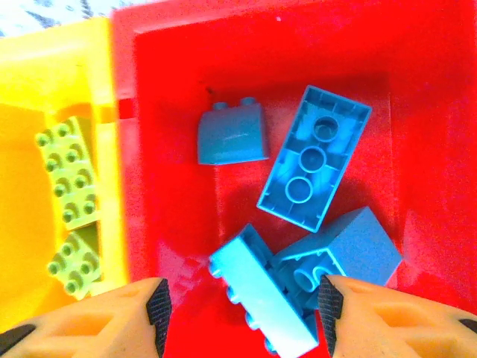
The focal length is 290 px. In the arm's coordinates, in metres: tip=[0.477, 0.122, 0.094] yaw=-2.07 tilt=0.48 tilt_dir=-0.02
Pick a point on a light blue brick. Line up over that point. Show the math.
Light blue brick: pixel (261, 299)
Going straight down, the gripper lands at: (273, 238)
Gap right in the picture ≈ -0.002 m
Gap up in the picture ≈ -0.023 m
Picture right, in the arm's axes = (cos(yaw), sin(yaw)) = (cos(-2.07), sin(-2.07)) = (-0.479, -0.878)
Picture up, in the arm's axes = (-sin(yaw), cos(yaw)) = (0.878, -0.479)
Move = gap right × picture right + gap up × picture up = -0.002 × (-0.479, -0.878) + (-0.023) × (0.878, -0.479) = (-0.019, 0.013) m
New position = tip + move = (0.477, 0.122) + (-0.019, 0.013) = (0.458, 0.135) m
Distance to move = √((-0.019)² + 0.013²) = 0.023 m
Lined up before moving (within 0.02 m)? 0.023 ≥ 0.02, so no
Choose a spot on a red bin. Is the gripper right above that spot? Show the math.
Red bin: pixel (187, 45)
Going straight down, the gripper lands at: (273, 238)
Gap right in the picture ≈ -0.024 m
Gap up in the picture ≈ 0.086 m
Picture right, in the arm's axes = (cos(yaw), sin(yaw)) = (cos(-2.07), sin(-2.07)) = (-0.479, -0.878)
Picture up, in the arm's axes = (-sin(yaw), cos(yaw)) = (0.878, -0.479)
Move = gap right × picture right + gap up × picture up = -0.024 × (-0.479, -0.878) + 0.086 × (0.878, -0.479) = (0.087, -0.020) m
New position = tip + move = (0.477, 0.122) + (0.087, -0.020) = (0.564, 0.102) m
Distance to move = √(0.087² + (-0.020)²) = 0.089 m
Lined up (within 0.02 m)? 0.089 ≥ 0.02, so no
